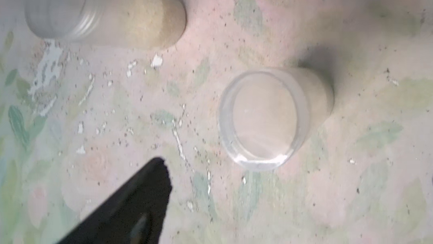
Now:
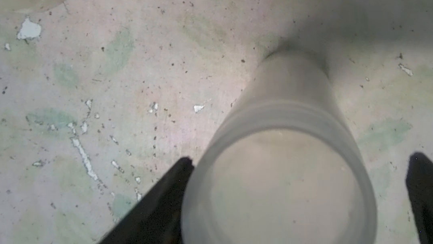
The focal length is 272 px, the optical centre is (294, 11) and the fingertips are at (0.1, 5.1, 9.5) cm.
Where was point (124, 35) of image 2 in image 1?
[205, 62]
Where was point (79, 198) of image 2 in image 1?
[174, 172]
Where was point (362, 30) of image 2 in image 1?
[356, 52]
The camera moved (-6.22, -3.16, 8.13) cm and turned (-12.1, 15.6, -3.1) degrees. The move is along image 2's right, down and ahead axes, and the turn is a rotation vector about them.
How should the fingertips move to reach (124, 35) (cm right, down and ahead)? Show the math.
In image 1: (205, 62)
Lens distortion: small, but non-square pixels can throw off triangulation
Estimated depth ≈ 19.2 cm
Right of the camera = (x - centre x) * depth / focal length = (124 - 294) * 19.2 / 272 = -12.0 cm
Down from the camera = (y - centre y) * depth / focal length = (35 - 11) * 19.2 / 272 = 1.7 cm
Offset = (right, down, depth) - fingertips = (-12.0, 1.7, 19.2) - (0.1, 5.1, 9.5) = (-12.1, -3.4, 9.7) cm
Is that point where the fingertips would close? no
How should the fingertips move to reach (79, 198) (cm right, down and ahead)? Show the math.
In image 1: (174, 172)
Lens distortion: small
Corrected for the turn = (174, 172) rotated by (12.1, -15.6, 3.1) degrees = (82, 113)
Disparity in y = 113 - 198 = -85 px
Pixels from centre = 113 - 11 = 102 px
Depth = (focal length * move down - pixels from centre * move ahead) / disparity = (272 * (-3.16) - 102 * 8.13) / (-85) = (-859.52 - 829.26) / (-85) = -1688.78 / (-85) = 19.9 cm
Right of the camera ≈ -15.9 cm
Down from the camera ≈ 12.8 cm
Offset = (right, down, depth) - fingertips = (-15.9, 12.8, 19.9) - (0.1, 5.1, 9.5) = (-16.0, 7.7, 10.4) cm
Is that point where the fingertips would close? no
